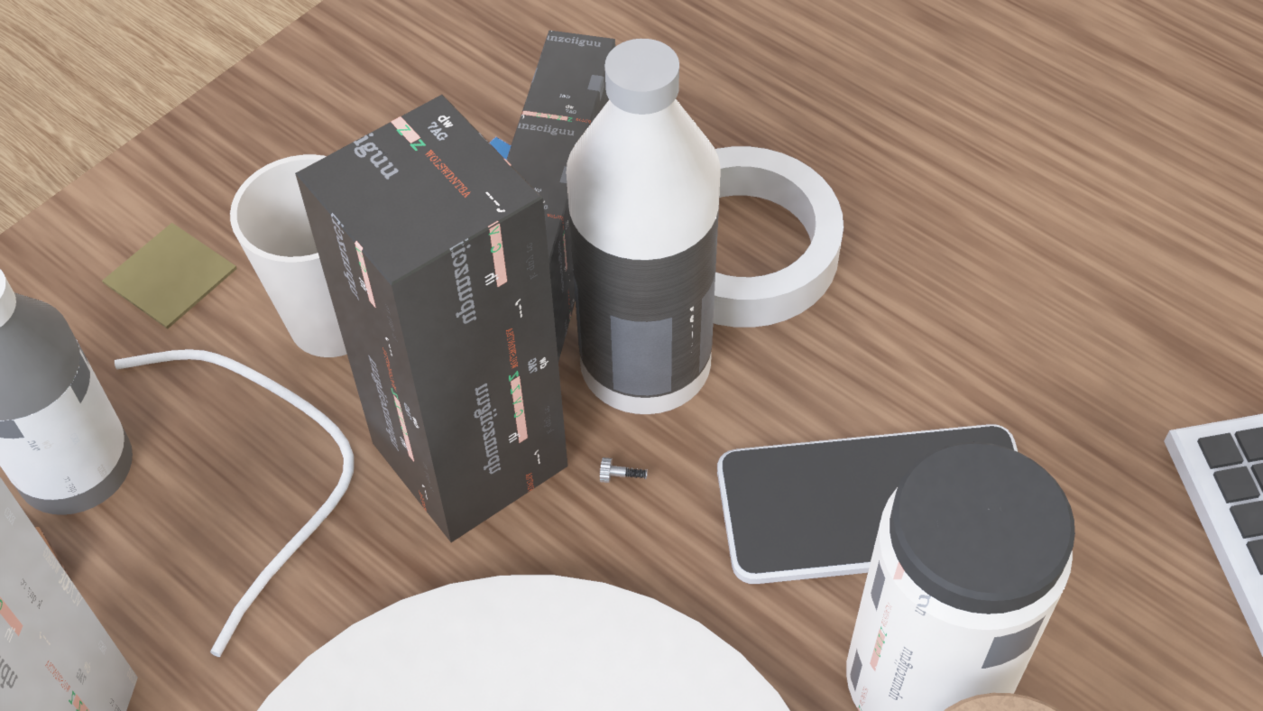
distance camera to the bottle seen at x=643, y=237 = 66.2 cm
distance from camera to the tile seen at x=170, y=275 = 82.8 cm
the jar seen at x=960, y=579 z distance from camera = 55.5 cm
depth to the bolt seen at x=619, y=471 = 74.8 cm
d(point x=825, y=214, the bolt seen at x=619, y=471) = 18.3 cm
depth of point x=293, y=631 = 71.2 cm
